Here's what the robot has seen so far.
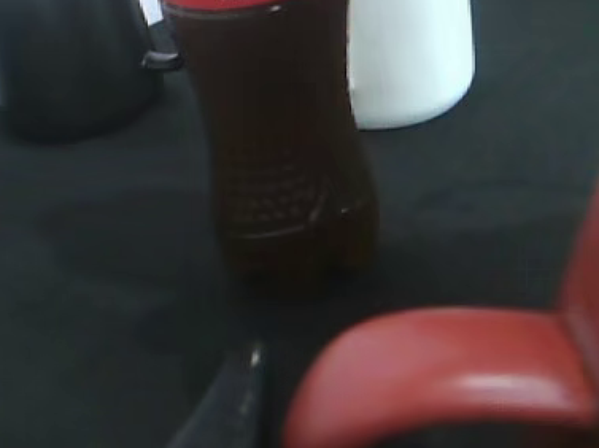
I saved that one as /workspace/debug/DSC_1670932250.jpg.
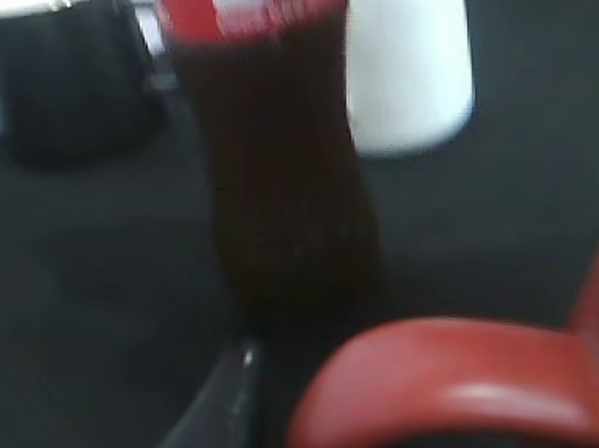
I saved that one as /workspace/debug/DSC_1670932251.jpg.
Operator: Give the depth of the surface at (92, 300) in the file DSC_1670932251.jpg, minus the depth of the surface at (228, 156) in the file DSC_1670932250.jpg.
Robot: 5.5 cm
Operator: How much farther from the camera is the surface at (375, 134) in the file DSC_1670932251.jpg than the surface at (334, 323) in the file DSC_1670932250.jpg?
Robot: 9.8 cm
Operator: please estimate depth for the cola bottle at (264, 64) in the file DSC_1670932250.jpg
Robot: approximately 22.2 cm
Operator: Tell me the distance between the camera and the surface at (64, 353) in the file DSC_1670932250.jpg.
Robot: approximately 26.6 cm
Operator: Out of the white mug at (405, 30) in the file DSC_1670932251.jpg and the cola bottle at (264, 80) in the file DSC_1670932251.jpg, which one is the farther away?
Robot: the white mug
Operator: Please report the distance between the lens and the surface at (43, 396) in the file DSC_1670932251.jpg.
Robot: approximately 26.5 cm
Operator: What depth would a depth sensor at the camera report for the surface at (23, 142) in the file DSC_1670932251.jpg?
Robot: approximately 40.0 cm
